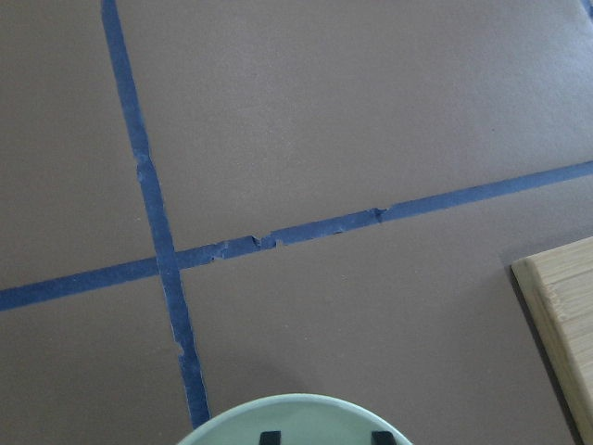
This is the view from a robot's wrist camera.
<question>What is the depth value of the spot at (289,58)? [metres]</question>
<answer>Approximately 0.282 metres</answer>
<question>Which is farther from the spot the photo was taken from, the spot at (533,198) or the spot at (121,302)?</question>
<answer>The spot at (533,198)</answer>
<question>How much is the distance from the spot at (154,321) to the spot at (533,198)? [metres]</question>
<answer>Approximately 0.257 metres</answer>
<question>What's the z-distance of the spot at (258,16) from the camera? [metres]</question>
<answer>Approximately 0.287 metres</answer>
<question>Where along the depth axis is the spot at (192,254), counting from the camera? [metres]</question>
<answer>Approximately 0.231 metres</answer>
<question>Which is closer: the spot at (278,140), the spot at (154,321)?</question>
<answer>The spot at (154,321)</answer>
